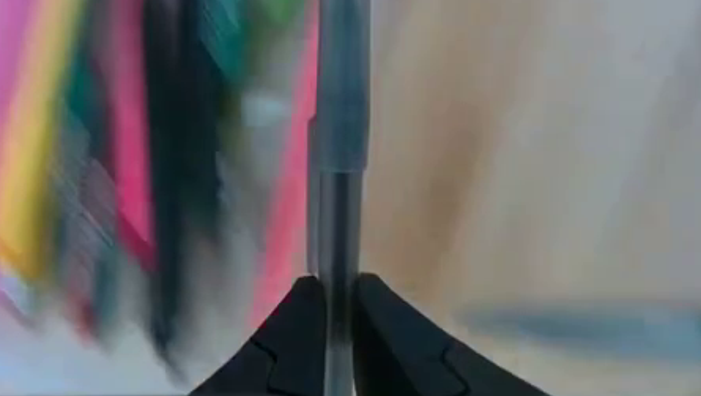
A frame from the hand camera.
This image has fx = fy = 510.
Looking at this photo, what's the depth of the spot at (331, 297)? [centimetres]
9.7 centimetres
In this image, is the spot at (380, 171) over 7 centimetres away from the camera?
Yes
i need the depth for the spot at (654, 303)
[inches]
6.6 inches
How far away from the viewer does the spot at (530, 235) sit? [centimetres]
17.1 centimetres
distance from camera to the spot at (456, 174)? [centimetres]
17.3 centimetres
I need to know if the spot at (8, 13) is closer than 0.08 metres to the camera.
No
